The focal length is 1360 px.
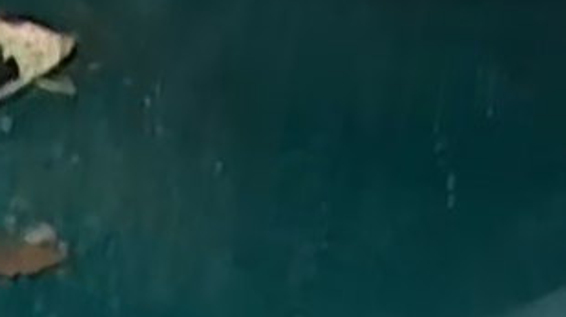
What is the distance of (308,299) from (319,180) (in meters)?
0.063

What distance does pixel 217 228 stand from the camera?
0.470m

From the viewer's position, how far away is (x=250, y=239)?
469 mm

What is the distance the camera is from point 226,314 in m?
0.435

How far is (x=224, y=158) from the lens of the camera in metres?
0.508

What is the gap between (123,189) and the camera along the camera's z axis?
1.592ft

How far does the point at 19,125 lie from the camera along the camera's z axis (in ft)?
1.680

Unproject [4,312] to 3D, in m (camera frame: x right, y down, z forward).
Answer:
(-0.086, 0.048, 0.416)

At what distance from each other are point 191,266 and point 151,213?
0.034 meters

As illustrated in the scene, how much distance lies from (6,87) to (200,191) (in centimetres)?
9.7

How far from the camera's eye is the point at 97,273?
0.440 meters

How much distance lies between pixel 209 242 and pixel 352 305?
0.056m

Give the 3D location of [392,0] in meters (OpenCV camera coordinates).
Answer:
(0.053, -0.077, 0.679)

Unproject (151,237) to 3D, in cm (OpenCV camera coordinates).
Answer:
(-4.5, 2.7, 46.3)

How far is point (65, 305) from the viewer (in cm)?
42.3

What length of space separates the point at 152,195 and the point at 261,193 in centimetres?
3.9

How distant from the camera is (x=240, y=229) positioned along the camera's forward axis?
0.470 meters

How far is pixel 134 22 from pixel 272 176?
0.405ft
